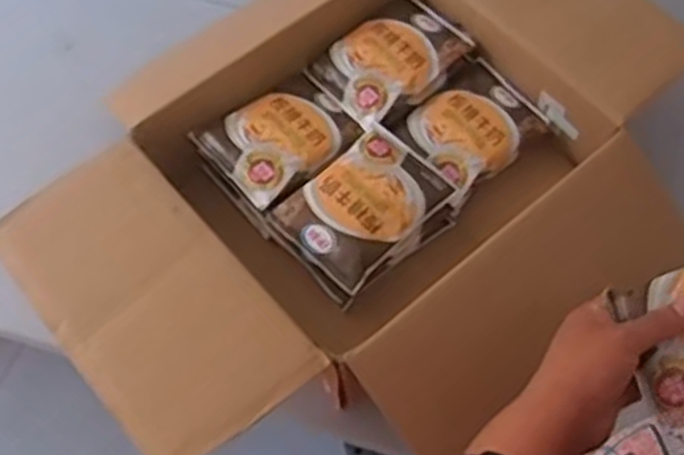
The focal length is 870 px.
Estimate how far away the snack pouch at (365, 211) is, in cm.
75.3
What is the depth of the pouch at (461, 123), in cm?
82.0
